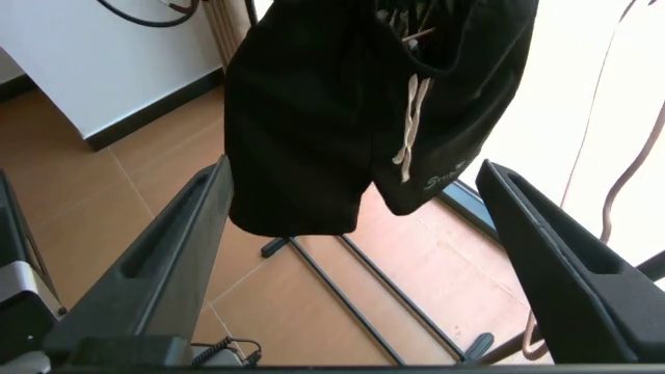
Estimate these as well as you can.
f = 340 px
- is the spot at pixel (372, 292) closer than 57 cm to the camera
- no
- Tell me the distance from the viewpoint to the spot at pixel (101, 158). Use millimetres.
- roughly 1656 mm
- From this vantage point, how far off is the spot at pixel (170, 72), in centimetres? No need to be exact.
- roughly 177 cm
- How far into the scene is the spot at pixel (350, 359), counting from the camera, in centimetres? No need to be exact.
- roughly 107 cm
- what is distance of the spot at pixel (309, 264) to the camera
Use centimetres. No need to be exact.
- roughly 127 cm
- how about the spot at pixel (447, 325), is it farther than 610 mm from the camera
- yes
